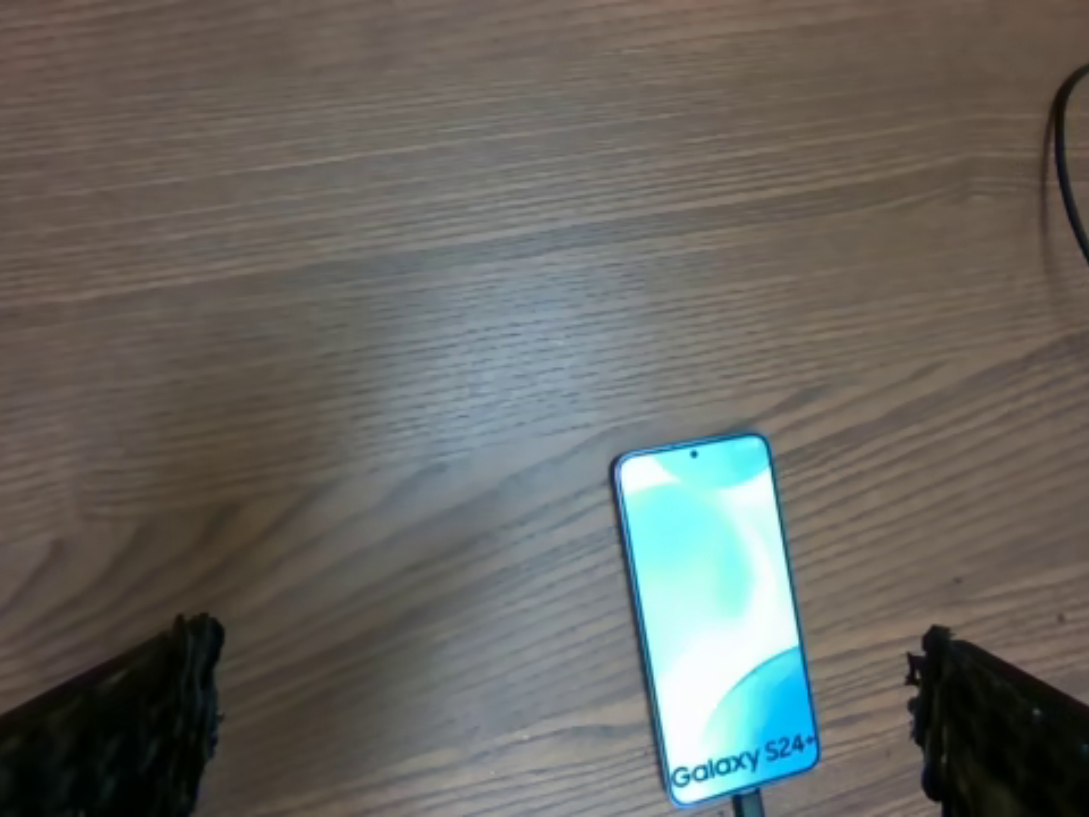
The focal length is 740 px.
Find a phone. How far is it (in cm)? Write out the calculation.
Position in the image: (715, 604)
Endpoints: (640, 631), (794, 605)
Span in pixels = sqrt((794 - 640)^2 + (631 - 605)^2) = 156 px
True span ≈ 7.2 cm
Distance from the camera = focal length * true span / span in pixels = 740 * 7.2 / 156 = 34.2 cm
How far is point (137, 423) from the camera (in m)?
0.283
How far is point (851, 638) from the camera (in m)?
0.348
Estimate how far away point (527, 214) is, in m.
0.322
